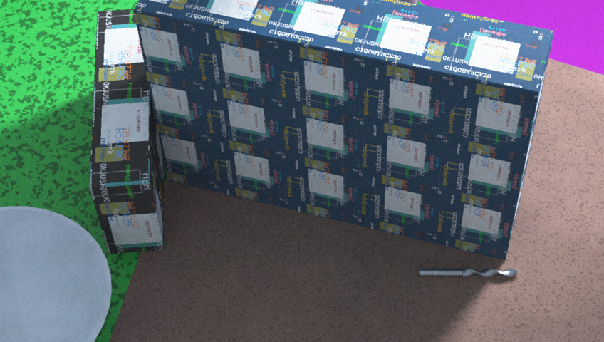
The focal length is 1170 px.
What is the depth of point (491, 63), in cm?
73.9
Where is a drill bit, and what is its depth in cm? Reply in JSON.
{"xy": [464, 272], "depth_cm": 86.4}
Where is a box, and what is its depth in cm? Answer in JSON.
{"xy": [350, 110], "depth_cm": 79.2}
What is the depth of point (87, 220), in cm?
90.7
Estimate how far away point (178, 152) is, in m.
0.893
